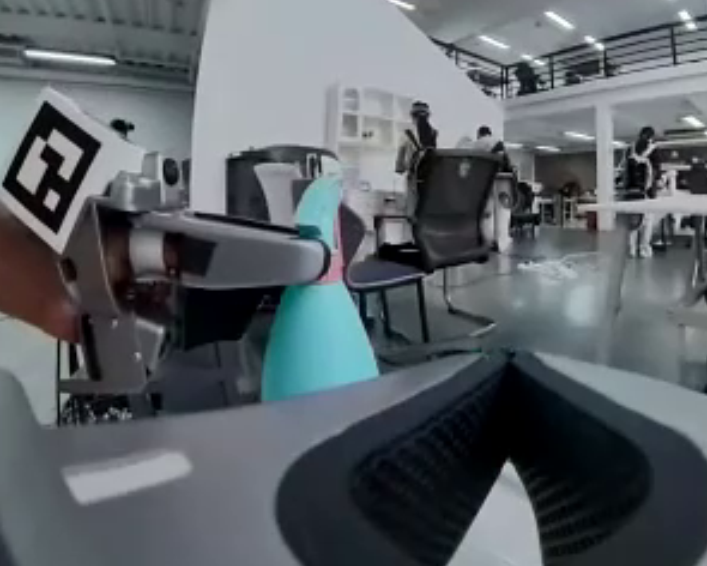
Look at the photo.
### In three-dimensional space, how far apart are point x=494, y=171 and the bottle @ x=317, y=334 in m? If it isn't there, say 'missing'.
1.78 m.

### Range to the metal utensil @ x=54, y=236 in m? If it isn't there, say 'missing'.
missing

